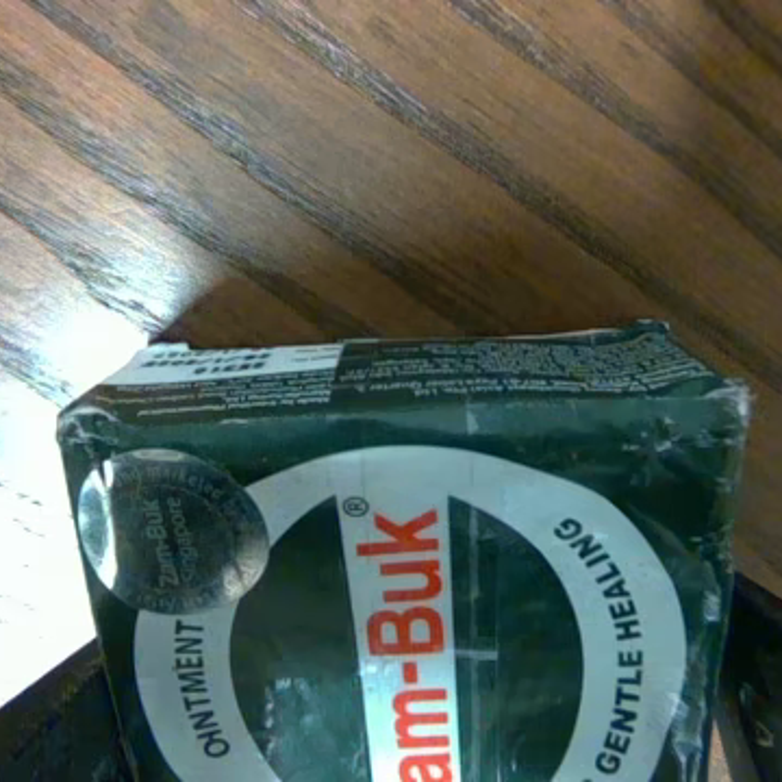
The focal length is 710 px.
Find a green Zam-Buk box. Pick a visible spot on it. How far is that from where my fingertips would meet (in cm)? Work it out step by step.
Where the fingertips would meet: pixel (413, 647), depth: about 9.5 cm
Green Zam-Buk box: pixel (405, 524), depth: about 6.3 cm
Forward = object depth - fingertip depth = 6.3 - 9.5 = -3.2 cm
Right of the fingertips: about -0.1 cm
Down from the fingertips: about -2.3 cm
Straight-line distance = sqrt(forward^2 + right^2 + down^2) = sqrt((-3.2)^2 + (-0.1)^2 + (-2.3)^2) = 3.9 cm
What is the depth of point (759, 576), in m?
0.095
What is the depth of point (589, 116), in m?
0.076
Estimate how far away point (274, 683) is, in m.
0.069
